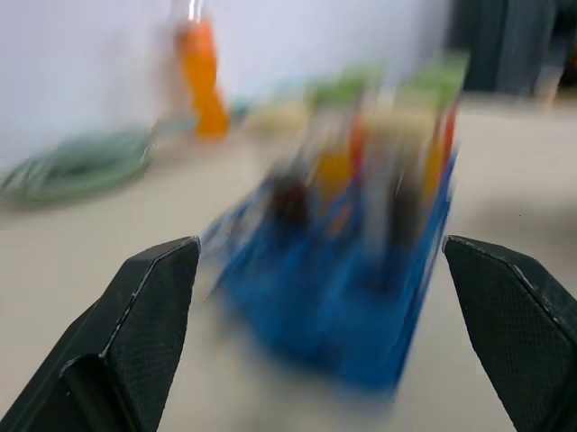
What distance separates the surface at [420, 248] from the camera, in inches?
Looks like 8.1 in.

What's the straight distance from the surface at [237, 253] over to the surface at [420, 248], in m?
Roughly 0.107 m.

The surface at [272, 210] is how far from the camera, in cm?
About 21.3 cm.

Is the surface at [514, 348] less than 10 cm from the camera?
Yes

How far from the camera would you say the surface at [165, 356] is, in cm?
Maybe 7.7 cm.

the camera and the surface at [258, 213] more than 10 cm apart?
Yes

